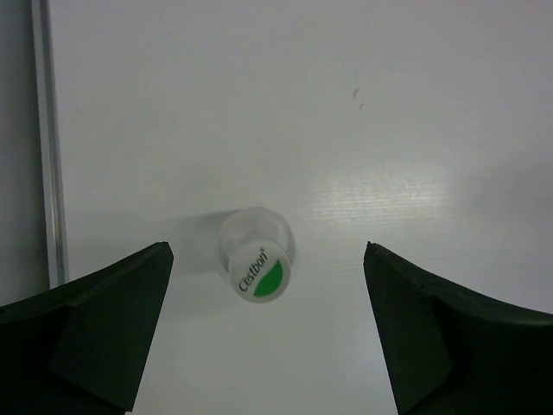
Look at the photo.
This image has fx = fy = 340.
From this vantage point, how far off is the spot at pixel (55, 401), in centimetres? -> 7.6 cm.
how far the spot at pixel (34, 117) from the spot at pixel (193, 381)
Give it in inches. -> 14.4 in.
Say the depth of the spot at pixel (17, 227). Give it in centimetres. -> 37.6 cm.
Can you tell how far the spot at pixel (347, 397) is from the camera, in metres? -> 0.399 m.
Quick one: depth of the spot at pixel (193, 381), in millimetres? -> 389 mm.
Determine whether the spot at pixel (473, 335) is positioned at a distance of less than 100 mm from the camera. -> Yep.
